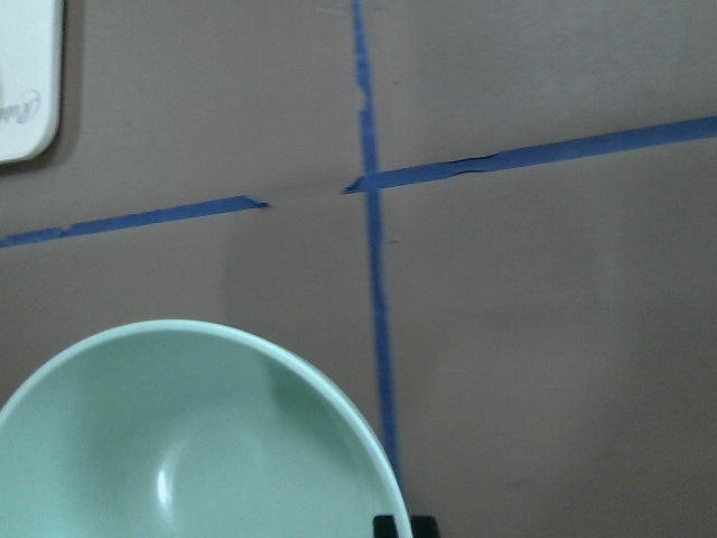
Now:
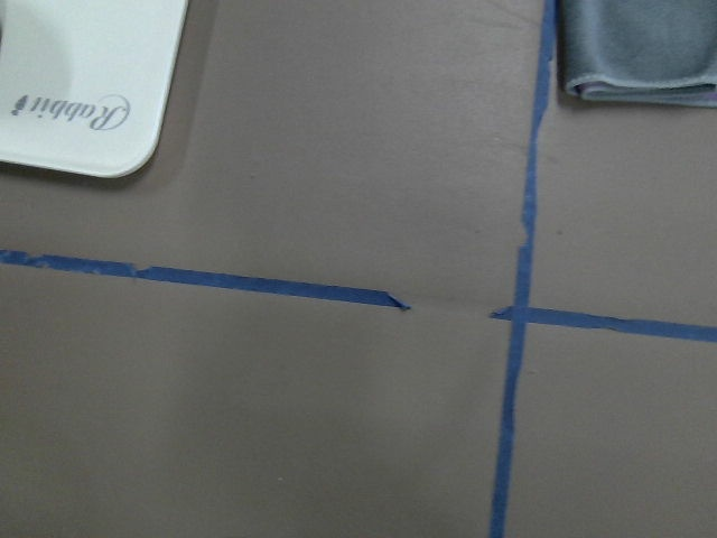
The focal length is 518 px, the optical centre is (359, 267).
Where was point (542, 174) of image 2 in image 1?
[371, 26]
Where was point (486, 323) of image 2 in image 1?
[341, 200]
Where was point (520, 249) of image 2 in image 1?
[360, 113]
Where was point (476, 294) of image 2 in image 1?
[326, 173]
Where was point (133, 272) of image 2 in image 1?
[60, 234]
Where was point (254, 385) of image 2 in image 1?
[156, 310]
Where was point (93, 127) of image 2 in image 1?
[20, 122]
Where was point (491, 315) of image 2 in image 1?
[344, 191]
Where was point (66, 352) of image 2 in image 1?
[30, 312]
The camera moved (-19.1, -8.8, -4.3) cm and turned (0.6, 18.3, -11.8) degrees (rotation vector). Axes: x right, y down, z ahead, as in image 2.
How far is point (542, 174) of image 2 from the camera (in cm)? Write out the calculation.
Match in image 1: (371, 26)
Lens distortion: small
Without the rotation = (371, 26) rotated by (-0.6, -18.3, 11.8) degrees = (254, 16)
Shift in x = 254 - 542 = -288 px
Pixels from centre = 254 - 359 = -105 px
Depth = (focal length * move right - pixels from centre * move ahead) / shift = (518 * (-19.1) - (-105) * (-4.3)) / (-288) = (-9893.8 - 451.5) / (-288) = -10345.3 / (-288) = 35.9 cm
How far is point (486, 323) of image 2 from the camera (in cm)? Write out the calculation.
Match in image 1: (341, 200)
Lens distortion: small
Without the rotation = (341, 200) rotated by (-0.6, -18.3, 11.8) degrees = (184, 181)
Shift in x = 184 - 486 = -302 px
Pixels from centre = 184 - 359 = -175 px
Depth = (focal length * move right - pixels from centre * move ahead) / shift = (518 * (-19.1) - (-175) * (-4.3)) / (-302) = (-9893.8 - 752.5) / (-302) = -10646.3 / (-302) = 35.3 cm
